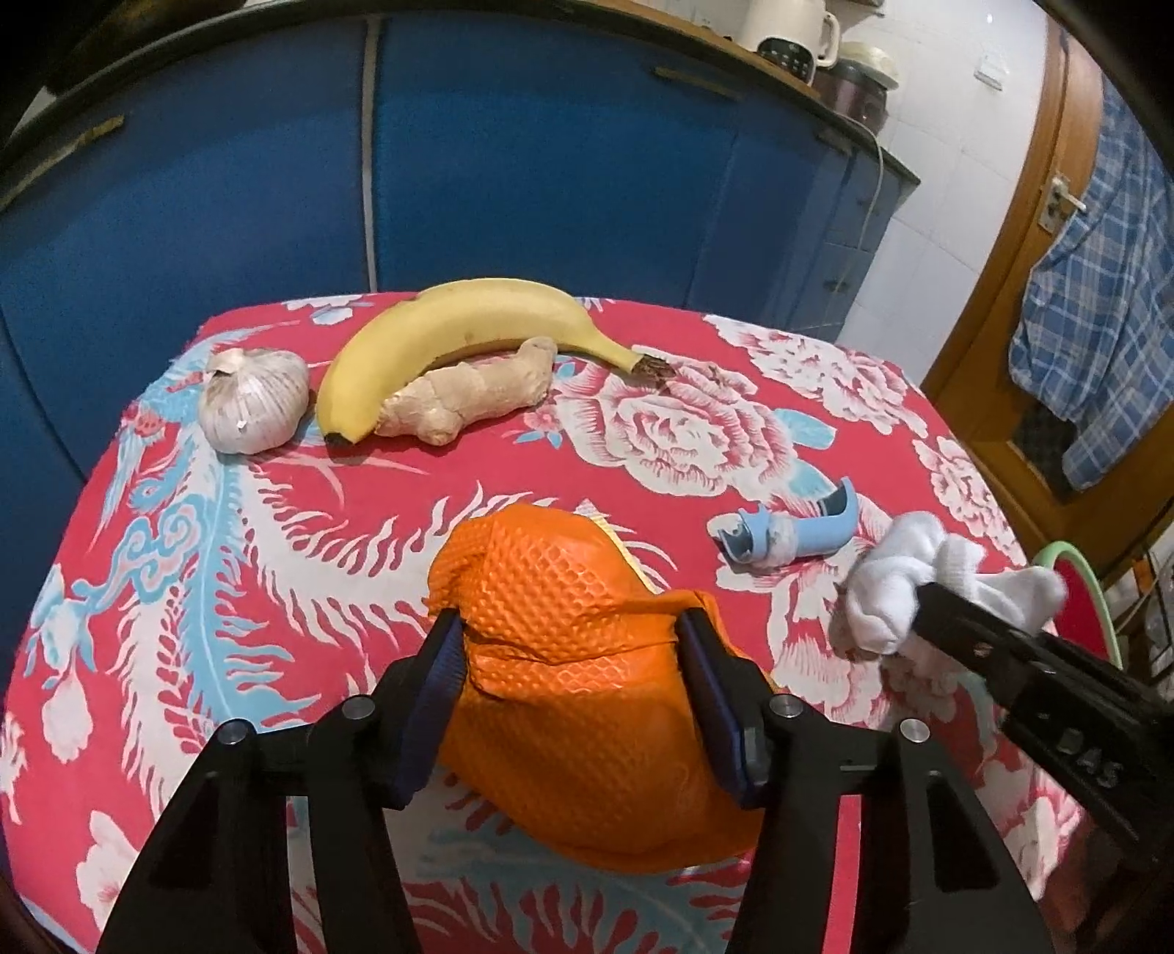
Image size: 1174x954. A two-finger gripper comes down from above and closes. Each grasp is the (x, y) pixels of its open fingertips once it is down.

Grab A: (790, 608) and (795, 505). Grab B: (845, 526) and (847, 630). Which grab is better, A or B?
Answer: A

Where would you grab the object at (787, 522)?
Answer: [[699, 525], [861, 517]]

